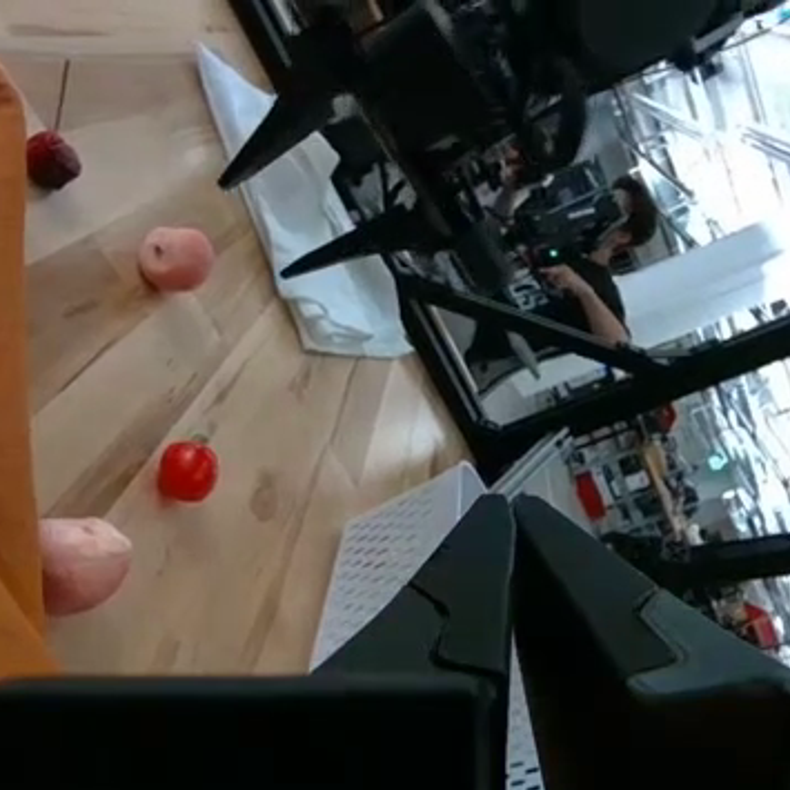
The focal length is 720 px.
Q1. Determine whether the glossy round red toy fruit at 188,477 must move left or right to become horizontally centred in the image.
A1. Right.

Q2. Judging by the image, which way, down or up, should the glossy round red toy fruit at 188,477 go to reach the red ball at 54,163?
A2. Up.

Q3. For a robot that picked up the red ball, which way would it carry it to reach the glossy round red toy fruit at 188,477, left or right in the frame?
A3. Right.

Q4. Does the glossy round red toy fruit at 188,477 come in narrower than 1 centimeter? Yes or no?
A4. No.

